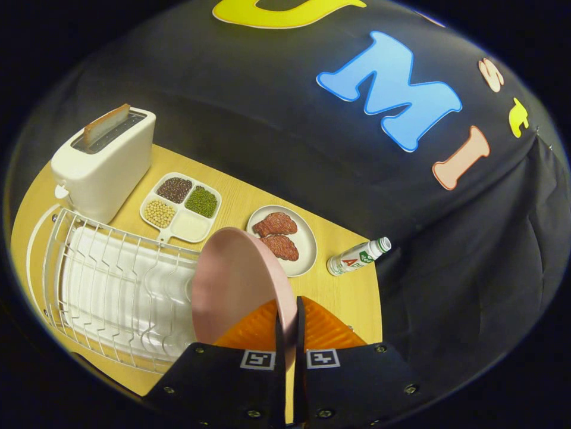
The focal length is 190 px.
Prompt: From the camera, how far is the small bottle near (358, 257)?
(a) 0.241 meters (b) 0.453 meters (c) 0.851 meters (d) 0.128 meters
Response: b

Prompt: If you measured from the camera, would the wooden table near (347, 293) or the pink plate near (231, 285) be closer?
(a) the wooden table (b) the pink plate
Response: b

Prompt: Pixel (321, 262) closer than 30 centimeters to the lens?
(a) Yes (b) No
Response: b

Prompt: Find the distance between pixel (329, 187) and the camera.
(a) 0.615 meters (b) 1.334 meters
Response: a

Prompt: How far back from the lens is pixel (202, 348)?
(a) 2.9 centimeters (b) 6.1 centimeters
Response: b

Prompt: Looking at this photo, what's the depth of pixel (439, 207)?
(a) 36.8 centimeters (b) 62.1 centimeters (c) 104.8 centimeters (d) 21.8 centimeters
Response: b

